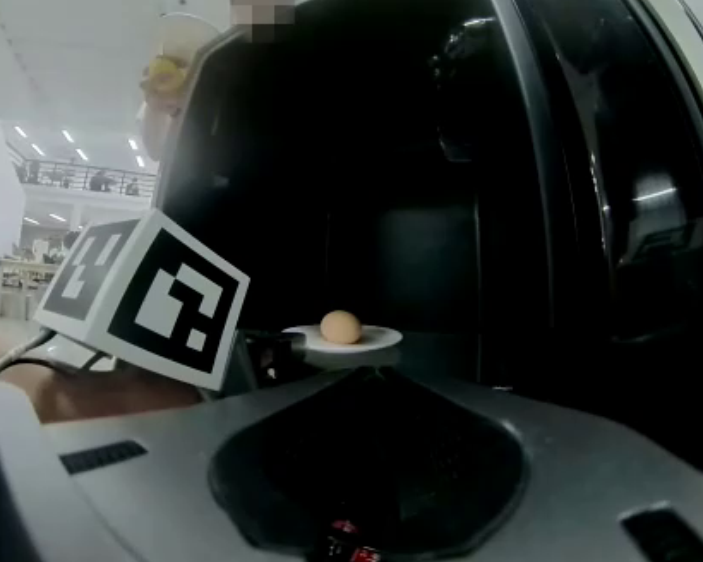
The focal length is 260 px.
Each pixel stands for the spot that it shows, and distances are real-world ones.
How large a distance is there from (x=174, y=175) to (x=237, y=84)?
0.145 m

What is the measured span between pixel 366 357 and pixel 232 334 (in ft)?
0.551

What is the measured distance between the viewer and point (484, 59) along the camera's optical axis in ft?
0.458

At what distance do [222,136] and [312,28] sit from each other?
6.36 inches

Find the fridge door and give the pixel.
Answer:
[626, 149]

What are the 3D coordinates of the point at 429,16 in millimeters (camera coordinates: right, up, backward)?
(68, 242, -159)

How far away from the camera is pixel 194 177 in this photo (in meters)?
0.248

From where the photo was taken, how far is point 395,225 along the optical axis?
42.7 cm

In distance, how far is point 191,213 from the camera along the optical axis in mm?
251

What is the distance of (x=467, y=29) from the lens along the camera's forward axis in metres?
0.130

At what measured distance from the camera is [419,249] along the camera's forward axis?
1.344 ft

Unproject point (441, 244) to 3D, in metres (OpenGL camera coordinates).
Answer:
(0.143, 0.057, -0.394)

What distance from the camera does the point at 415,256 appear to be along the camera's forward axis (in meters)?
0.412

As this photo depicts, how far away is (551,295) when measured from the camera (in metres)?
0.096
